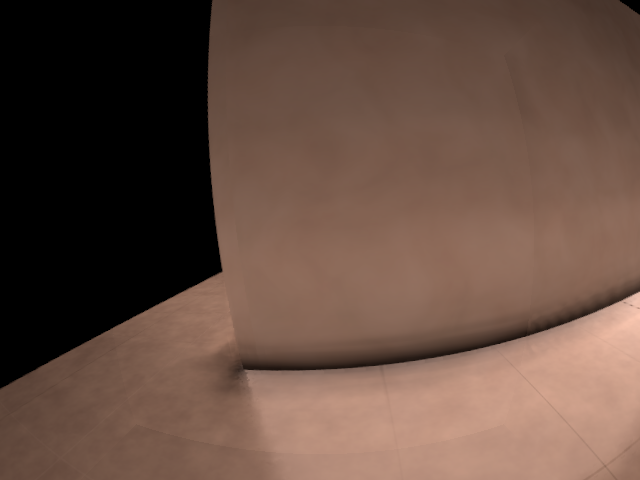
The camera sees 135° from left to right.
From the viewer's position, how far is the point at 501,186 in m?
1.057

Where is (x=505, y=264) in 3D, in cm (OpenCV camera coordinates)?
(88.7, 11.7, 109.2)

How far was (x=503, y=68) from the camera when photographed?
0.981m

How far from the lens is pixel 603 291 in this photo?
102.8 cm

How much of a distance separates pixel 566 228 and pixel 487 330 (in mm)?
708

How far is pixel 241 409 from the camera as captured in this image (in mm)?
943

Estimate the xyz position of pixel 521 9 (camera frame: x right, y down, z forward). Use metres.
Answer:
(1.231, -1.408, 0.898)

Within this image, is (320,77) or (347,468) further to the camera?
(320,77)

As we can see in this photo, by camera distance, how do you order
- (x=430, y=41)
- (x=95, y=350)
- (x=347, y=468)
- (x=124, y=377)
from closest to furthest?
(x=347, y=468) → (x=430, y=41) → (x=124, y=377) → (x=95, y=350)

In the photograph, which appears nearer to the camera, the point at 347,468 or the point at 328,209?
the point at 347,468

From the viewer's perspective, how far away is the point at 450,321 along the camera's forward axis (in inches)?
45.11

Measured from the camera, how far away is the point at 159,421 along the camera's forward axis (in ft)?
2.666

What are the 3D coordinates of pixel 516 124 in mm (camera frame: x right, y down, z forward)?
(966, -568, 1012)

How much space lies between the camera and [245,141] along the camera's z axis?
1149mm

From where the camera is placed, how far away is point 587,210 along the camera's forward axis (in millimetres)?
1003

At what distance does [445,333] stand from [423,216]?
570 millimetres

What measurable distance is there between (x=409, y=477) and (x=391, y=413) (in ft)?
1.020

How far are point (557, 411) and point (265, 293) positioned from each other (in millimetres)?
1318

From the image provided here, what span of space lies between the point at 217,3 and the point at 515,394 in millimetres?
2405

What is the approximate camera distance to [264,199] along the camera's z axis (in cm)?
116.8

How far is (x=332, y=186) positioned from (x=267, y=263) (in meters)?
0.442

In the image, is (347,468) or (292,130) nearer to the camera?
(347,468)

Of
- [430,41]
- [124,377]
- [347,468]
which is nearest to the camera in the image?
[347,468]
